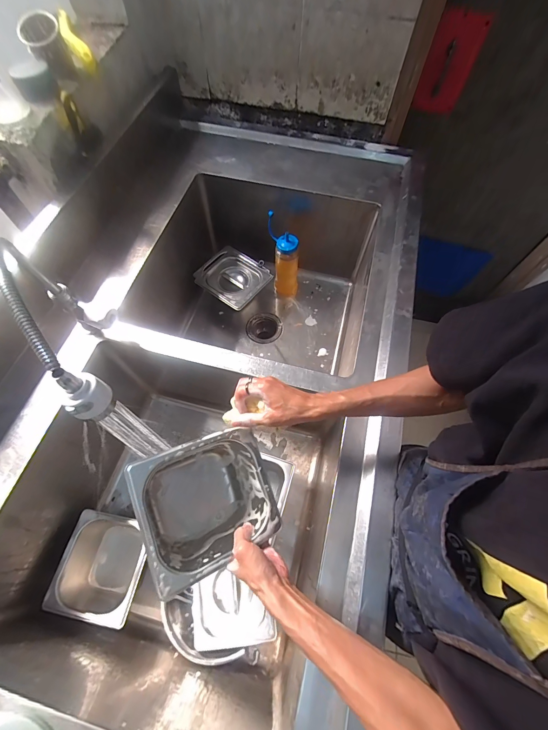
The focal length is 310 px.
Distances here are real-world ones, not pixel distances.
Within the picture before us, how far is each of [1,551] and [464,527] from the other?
2.204 feet

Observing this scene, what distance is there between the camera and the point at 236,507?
0.51 metres

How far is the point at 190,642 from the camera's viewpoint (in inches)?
23.68

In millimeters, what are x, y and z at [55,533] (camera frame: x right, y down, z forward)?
(-435, 334, 613)

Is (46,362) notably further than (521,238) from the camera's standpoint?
No

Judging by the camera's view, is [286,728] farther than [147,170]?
No

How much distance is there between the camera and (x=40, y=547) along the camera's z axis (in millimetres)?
580

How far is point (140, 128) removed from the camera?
746 mm

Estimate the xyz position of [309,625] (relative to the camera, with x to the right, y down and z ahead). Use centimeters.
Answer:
(3.9, 28.7, 34.0)

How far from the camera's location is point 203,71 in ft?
2.63

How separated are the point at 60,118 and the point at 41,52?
0.11m

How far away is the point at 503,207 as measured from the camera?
100.8 centimetres

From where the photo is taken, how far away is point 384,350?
594 mm

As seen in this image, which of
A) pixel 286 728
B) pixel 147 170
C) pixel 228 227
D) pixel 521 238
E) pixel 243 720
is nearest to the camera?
pixel 286 728

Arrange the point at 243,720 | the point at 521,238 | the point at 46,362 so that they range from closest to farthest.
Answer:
the point at 46,362, the point at 243,720, the point at 521,238

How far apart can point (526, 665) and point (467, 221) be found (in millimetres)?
1233

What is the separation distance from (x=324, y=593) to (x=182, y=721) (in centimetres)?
26.3

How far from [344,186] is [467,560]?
2.719 ft

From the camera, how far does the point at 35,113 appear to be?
0.56m

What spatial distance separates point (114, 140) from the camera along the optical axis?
2.360ft

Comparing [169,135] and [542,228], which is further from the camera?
[542,228]

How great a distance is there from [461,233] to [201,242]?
0.93 m

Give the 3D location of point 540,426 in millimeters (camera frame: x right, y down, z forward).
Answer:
(190, 44, 220)
